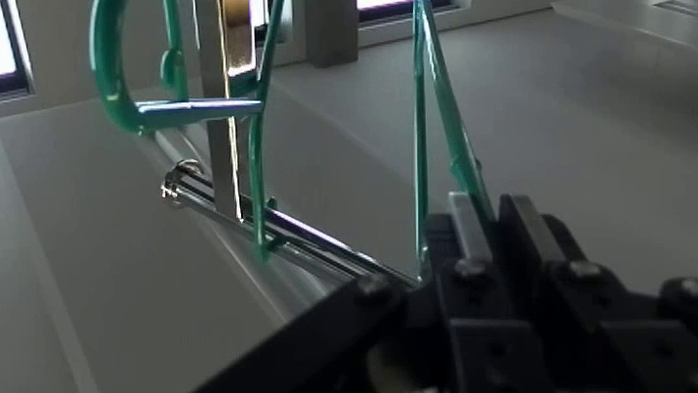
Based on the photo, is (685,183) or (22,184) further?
(685,183)

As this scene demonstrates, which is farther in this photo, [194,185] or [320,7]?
[320,7]

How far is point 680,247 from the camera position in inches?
98.50

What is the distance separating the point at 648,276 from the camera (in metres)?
2.354

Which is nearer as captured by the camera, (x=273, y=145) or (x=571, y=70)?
(x=273, y=145)

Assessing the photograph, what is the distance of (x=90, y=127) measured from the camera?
242.2 cm

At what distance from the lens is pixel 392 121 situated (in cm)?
341.7

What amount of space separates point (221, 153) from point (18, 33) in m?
3.337

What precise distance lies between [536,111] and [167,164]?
2165 millimetres

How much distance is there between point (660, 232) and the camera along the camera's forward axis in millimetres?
2591

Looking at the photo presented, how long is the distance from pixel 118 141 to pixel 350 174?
0.830 metres

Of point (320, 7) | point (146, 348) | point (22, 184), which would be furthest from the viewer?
point (320, 7)

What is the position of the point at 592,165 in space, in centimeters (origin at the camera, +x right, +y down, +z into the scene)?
(112.1, -14.3, 304.0)

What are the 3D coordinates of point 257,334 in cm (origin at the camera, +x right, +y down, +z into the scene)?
(-20.6, 30.8, 152.5)

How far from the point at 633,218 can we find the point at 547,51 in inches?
80.30

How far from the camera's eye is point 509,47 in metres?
4.484

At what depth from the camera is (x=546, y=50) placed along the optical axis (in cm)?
444.1

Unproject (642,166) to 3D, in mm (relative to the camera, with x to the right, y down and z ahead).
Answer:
(1349, -138, 3037)

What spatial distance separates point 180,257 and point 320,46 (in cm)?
252.7

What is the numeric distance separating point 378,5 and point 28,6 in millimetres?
2264

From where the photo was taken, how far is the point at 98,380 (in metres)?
1.419

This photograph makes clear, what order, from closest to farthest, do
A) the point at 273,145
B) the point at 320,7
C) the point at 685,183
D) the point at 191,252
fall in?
the point at 191,252
the point at 273,145
the point at 685,183
the point at 320,7

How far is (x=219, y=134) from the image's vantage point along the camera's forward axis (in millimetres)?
422
